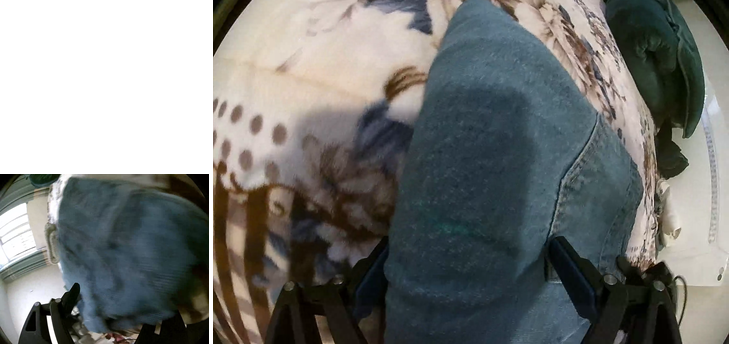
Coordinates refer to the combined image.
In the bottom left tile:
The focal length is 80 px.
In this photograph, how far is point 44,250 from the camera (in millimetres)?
1715

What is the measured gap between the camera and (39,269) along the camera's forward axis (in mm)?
1837

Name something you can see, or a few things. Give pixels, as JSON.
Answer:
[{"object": "bright window", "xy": [15, 236]}, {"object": "denim", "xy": [123, 247]}]

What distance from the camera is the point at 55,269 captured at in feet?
7.103

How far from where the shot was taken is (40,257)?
165.5cm

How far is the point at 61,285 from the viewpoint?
1.905 meters

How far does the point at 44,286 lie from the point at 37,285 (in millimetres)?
237

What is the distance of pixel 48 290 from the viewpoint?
5.517 feet

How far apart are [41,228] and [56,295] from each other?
1640 mm

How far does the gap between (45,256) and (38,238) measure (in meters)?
0.546

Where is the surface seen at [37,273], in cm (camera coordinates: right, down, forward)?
(-202.6, 33.4, 185.8)

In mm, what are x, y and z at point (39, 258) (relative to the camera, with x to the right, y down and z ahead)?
(-1672, -117, 1642)

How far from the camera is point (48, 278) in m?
1.901

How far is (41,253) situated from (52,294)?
1106 millimetres

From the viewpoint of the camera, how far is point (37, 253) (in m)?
1.631
